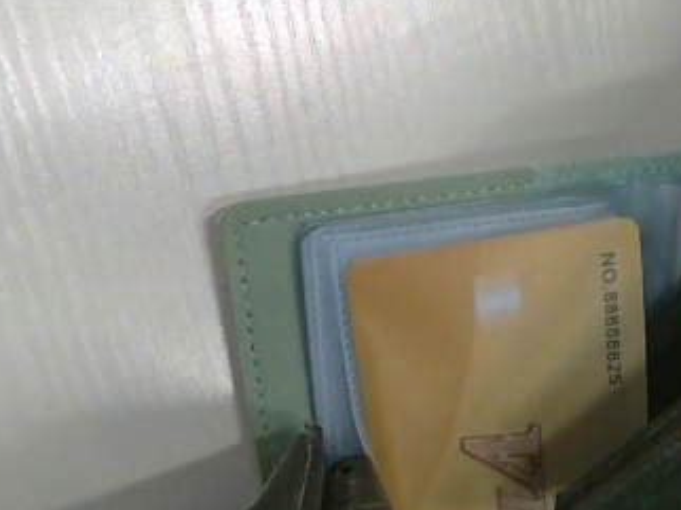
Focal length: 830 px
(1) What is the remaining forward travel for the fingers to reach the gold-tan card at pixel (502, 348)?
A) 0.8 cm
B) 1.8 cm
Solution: B
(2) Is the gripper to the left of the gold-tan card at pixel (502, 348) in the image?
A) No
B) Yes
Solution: B
